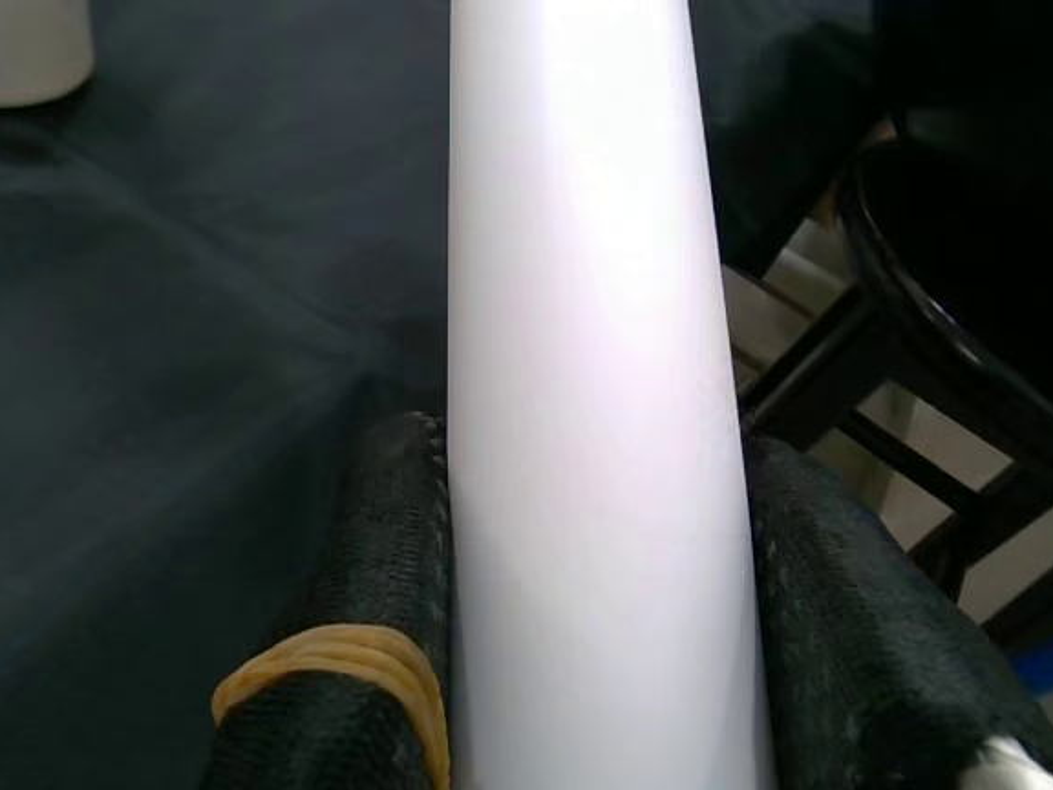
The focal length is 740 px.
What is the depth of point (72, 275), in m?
0.155
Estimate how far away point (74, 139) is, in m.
0.183
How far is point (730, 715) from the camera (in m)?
0.067
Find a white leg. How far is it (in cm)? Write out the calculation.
Location: (585, 423)
Opposite edges: (446, 441), (739, 436)
Size in pixels = sqrt((739 - 446)^2 + (441 - 436)^2) = 293 px
Real size ≈ 3.2 cm
Depth = focal length * real size / size in pixels = 740 * 3.2 / 293 = 8.1 cm
